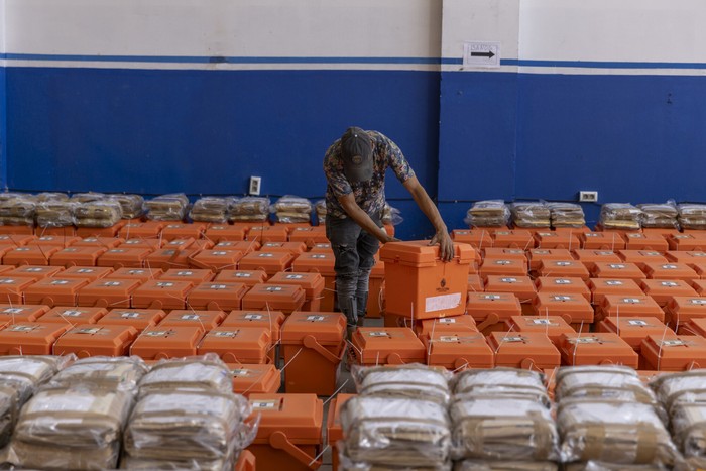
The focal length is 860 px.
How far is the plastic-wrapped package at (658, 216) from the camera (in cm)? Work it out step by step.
Endpoints: (640, 215), (677, 215)
Actual size: about 35.4 cm
Size in pixels = 677 - 640 = 37 px
Distance from the camera = focal length * actual size / size in pixels = 860 * 35.4 / 37 = 822.8 cm
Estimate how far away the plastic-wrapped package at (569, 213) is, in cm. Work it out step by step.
Endpoints: (549, 215), (584, 215)
Actual size: about 34.1 cm
Size in pixels = 584 - 549 = 35 px
Distance from the camera = focal length * actual size / size in pixels = 860 * 34.1 / 35 = 837.9 cm
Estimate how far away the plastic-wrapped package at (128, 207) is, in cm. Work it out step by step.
Endpoints: (109, 198), (143, 198)
Actual size: about 34.4 cm
Size in pixels = 143 - 109 = 34 px
Distance from the camera = focal length * actual size / size in pixels = 860 * 34.4 / 34 = 870.1 cm
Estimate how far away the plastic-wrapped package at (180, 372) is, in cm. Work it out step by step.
Endpoints: (140, 379), (232, 376)
Actual size: about 35.9 cm
Size in pixels = sqrt((232 - 140)^2 + (379 - 376)^2) = 92 px
Distance from the camera = focal length * actual size / size in pixels = 860 * 35.9 / 92 = 335.6 cm
